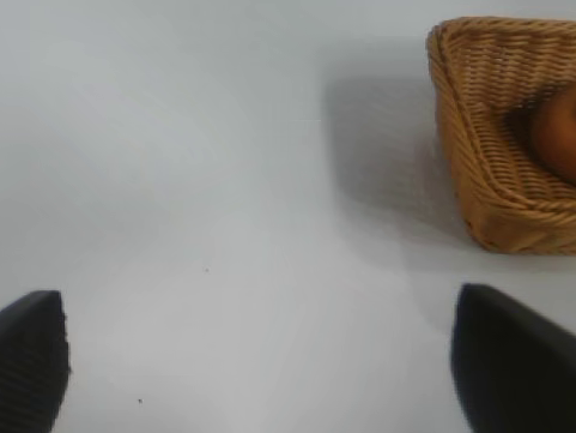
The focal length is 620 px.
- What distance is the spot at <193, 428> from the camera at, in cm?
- 35.4 centimeters.
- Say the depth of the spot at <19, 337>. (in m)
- Maybe 0.100 meters.
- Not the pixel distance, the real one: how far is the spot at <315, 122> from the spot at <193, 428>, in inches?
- It comes to 10.6 inches.
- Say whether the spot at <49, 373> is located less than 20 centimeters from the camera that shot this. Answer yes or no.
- yes
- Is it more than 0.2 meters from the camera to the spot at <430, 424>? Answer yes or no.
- yes
